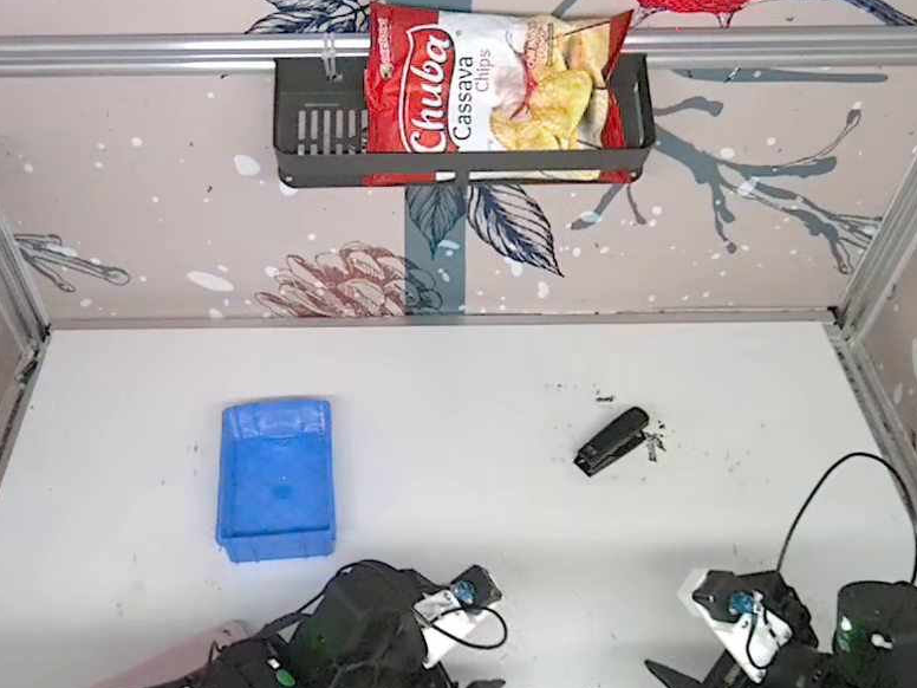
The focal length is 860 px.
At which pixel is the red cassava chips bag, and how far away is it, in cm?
(456, 95), 89.3 cm
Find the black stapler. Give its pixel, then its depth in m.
(624, 434), 1.060 m
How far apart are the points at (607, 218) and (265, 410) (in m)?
0.53
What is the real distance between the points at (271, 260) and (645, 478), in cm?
58.6
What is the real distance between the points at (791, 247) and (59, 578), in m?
1.04
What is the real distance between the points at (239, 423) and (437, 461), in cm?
25.5
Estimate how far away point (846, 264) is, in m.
1.21
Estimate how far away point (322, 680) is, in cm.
64.5
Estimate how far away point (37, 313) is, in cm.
124.7
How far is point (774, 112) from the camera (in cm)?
103.7
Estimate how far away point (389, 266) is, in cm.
121.3
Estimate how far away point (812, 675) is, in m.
0.66
